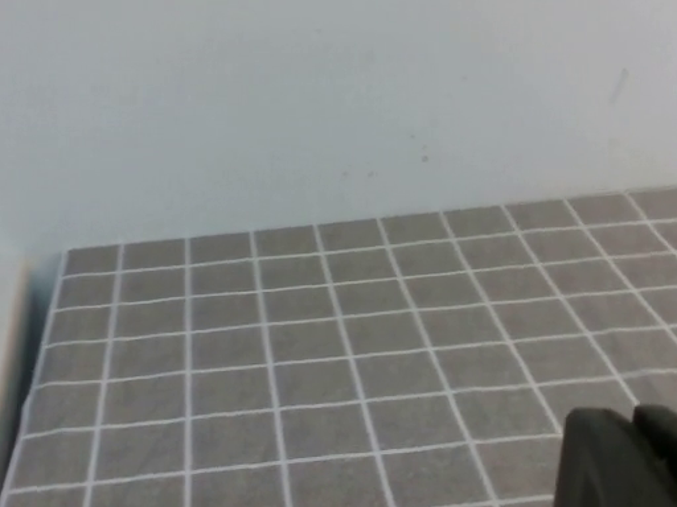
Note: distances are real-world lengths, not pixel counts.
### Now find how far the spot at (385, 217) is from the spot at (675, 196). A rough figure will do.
24 centimetres.

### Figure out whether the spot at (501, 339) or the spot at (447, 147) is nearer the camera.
The spot at (501, 339).

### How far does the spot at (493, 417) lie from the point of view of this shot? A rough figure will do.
44 centimetres.

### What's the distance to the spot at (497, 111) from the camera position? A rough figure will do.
62 centimetres.

